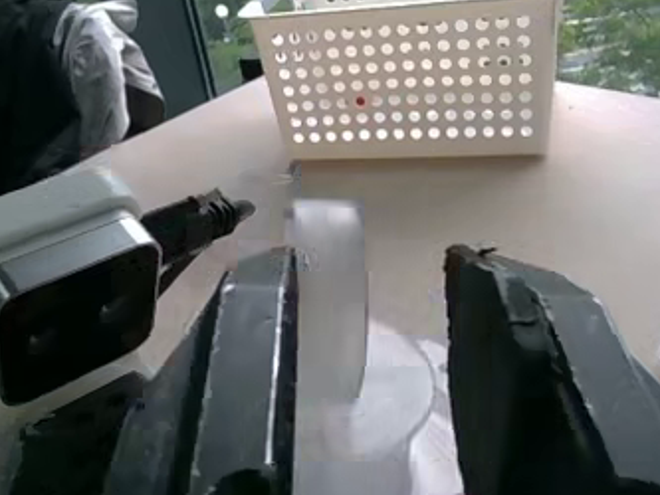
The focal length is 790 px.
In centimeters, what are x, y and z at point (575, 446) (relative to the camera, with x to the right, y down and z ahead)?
(2.0, 1.6, 6.6)

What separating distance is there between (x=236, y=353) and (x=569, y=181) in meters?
0.523

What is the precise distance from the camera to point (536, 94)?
595 millimetres

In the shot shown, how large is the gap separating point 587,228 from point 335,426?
428 millimetres

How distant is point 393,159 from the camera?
25.41 inches

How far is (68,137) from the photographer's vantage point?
3.983 ft

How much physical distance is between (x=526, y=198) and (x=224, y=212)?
0.369 metres

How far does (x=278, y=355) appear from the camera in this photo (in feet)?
0.235

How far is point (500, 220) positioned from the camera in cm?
53.5

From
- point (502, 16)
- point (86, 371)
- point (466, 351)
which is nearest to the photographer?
point (466, 351)

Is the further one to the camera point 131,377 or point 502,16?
point 502,16

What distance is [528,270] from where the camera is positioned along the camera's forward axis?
0.286 feet

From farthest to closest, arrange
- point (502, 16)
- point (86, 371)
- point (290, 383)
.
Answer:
point (502, 16)
point (86, 371)
point (290, 383)

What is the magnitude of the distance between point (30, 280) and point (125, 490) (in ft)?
0.400

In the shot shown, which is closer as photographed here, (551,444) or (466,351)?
(551,444)

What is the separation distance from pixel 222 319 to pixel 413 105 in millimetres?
569

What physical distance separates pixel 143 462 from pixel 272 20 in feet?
1.963

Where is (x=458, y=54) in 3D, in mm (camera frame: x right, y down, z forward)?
(97, -146, 599)

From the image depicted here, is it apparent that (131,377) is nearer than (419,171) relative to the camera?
Yes

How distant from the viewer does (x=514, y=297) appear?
0.263 ft

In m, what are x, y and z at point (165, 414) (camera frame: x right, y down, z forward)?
(-0.014, 0.014, 0.066)

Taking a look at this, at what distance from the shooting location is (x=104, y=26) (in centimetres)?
121.5

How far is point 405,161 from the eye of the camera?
642 mm
